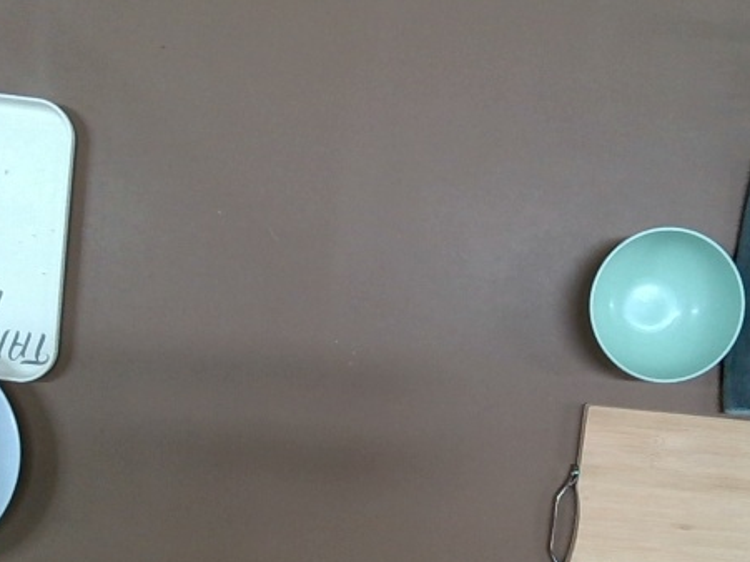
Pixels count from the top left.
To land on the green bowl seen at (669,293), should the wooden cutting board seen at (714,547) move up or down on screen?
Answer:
Up
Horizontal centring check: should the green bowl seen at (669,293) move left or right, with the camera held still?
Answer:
Left
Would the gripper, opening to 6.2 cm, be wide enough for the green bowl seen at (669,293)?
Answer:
No
